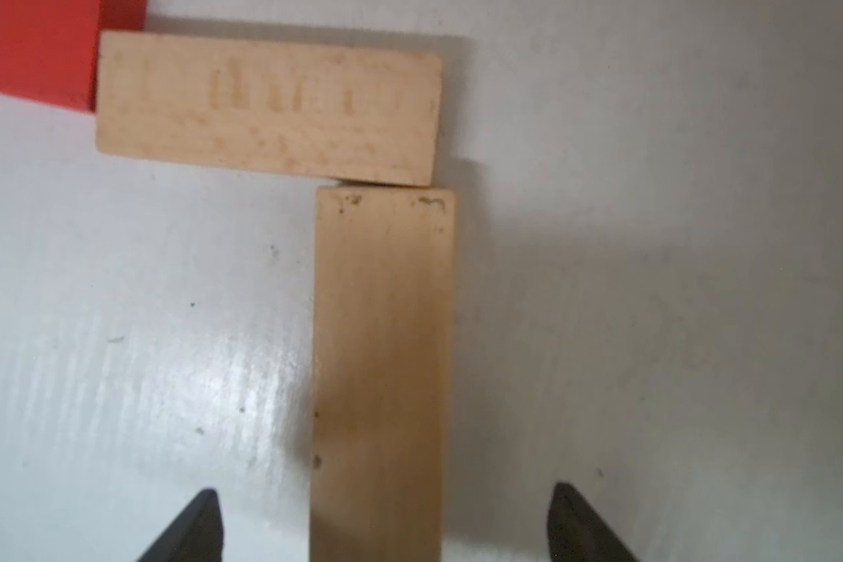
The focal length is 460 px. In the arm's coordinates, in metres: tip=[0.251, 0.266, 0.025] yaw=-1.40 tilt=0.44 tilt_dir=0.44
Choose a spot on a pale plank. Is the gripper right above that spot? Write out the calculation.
Pale plank: pixel (378, 408)
Going straight down, the gripper lands at: (375, 518)
Gap right in the image ~ 0.001 m
Gap up in the image ~ 0.021 m
Image right, in the arm's axes = (cos(yaw), sin(yaw)) = (cos(-1.40), sin(-1.40)) = (0.170, -0.985)
Image up, in the arm's axes = (-sin(yaw), cos(yaw)) = (0.985, 0.170)
Move = gap right * image right + gap up * image up = 0.001 * (0.170, -0.985) + 0.021 * (0.985, 0.170) = (0.021, 0.003) m
Goal = tip + move = (0.251, 0.266) + (0.021, 0.003) = (0.272, 0.269) m
Length of the move = sqrt(0.021**2 + 0.003**2) = 0.021 m
Lined up (within 0.02 m)? 0.021 >= 0.02, so no
